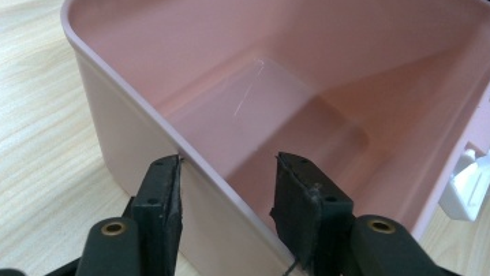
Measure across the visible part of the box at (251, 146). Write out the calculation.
True span ≈ 17.7 cm
Edges: (101, 146), (464, 146)
Span in the image = 464 - 101 = 363 px
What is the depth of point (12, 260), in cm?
18.7
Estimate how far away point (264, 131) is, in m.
0.27
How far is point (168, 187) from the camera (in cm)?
7.8
